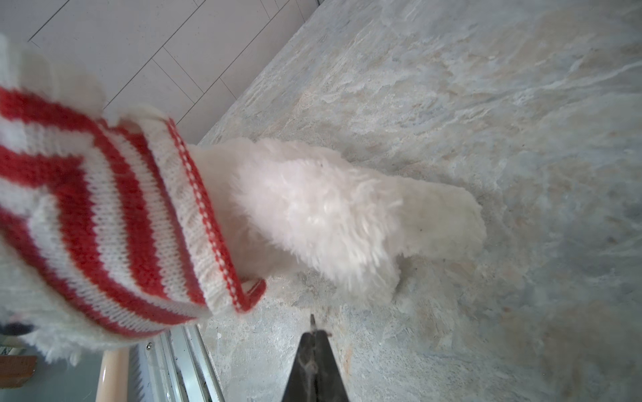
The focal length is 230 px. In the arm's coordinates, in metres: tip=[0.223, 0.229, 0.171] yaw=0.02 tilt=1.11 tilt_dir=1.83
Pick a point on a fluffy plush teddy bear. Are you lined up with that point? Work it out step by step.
Fluffy plush teddy bear: at (125, 226)
Spot straight below the gripper: (379, 363)
Gap right in the image ≈ -0.035 m
Gap up in the image ≈ 0.030 m
Image right, in the arm's axes = (cos(yaw), sin(yaw)) = (cos(0.02), sin(0.02)) = (1.000, 0.020)
Image up, in the arm's axes = (-sin(yaw), cos(yaw)) = (-0.020, 1.000)
Move = gap right * image right + gap up * image up = -0.035 * (1.000, 0.020) + 0.030 * (-0.020, 1.000) = (-0.036, 0.029) m
Goal = tip + move = (0.223, 0.229) + (-0.036, 0.029) = (0.187, 0.258) m
Length of the move = sqrt((-0.036)^2 + 0.029^2) = 0.046 m
Lined up (within 0.02 m)? 0.046 >= 0.02, so no
